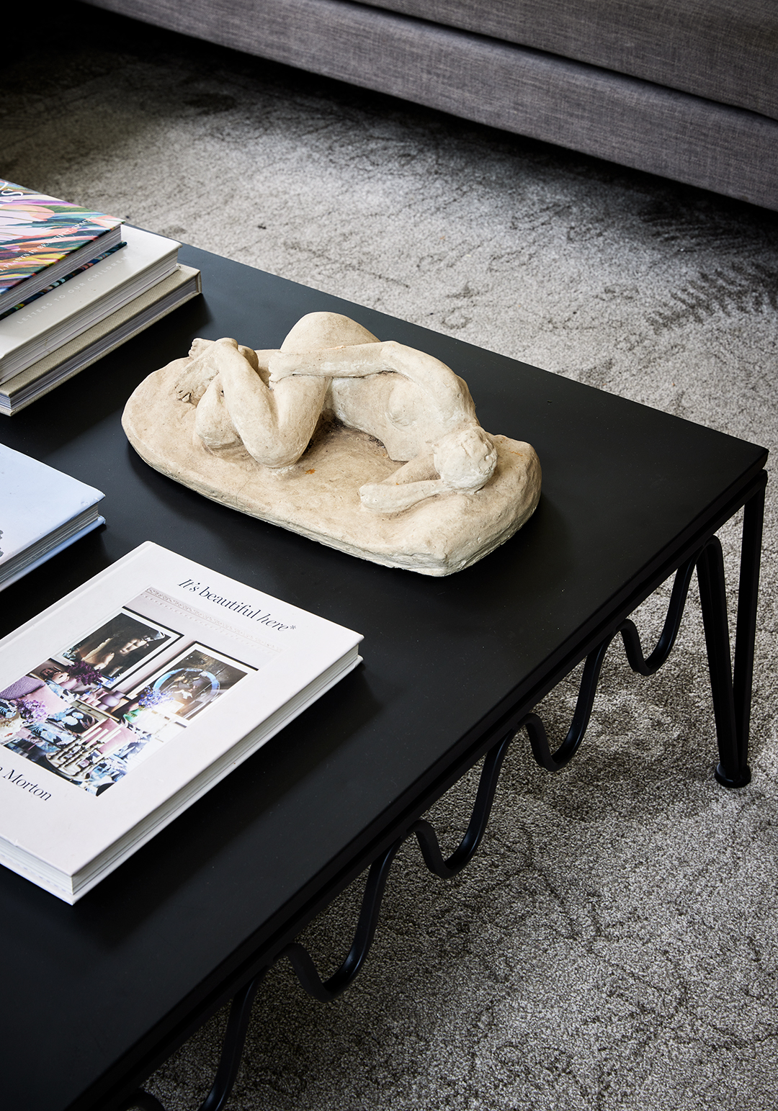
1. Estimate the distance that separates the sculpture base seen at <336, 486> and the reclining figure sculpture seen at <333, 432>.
roughly 0.3 feet
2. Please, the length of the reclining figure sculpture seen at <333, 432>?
roughly 1.2 feet
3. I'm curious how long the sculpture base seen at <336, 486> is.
roughly 1.2 feet
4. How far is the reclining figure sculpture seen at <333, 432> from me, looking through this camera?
roughly 5.1 feet
